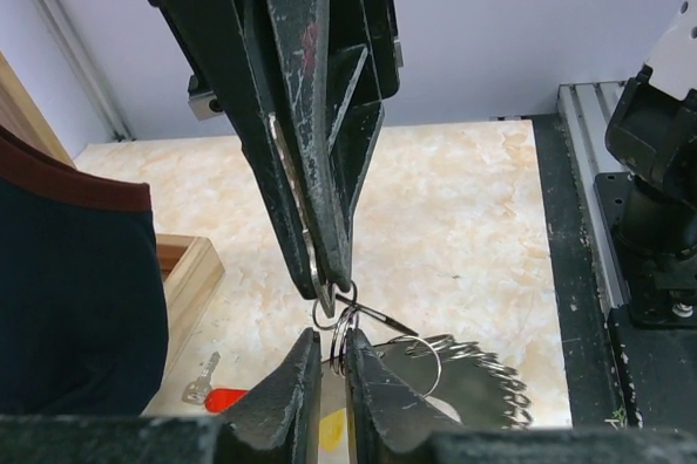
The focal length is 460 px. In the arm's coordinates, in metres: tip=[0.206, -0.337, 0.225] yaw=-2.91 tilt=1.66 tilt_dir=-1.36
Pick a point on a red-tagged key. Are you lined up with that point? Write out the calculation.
Red-tagged key: at (214, 398)
Spot straight below the gripper: (333, 340)
Error right in the image ≈ -0.148 m
Error up in the image ≈ 0.112 m, ignoring height (the point only appears below the landing spot because of the viewpoint)
Image right, in the arm's axes = (cos(yaw), sin(yaw)) = (cos(-2.91), sin(-2.91)) = (-0.973, -0.230)
Image up, in the arm's axes = (-sin(yaw), cos(yaw)) = (0.230, -0.973)
Move = error right · image right + error up · image up = -0.148 · (-0.973, -0.230) + 0.112 · (0.230, -0.973) = (0.170, -0.075) m
New position = tip + move = (0.206, -0.337) + (0.170, -0.075) = (0.376, -0.412) m
Length of the move = √(0.170² + (-0.075)²) = 0.186 m
Lined up (within 0.02 m)? 0.186 ≥ 0.02, so no
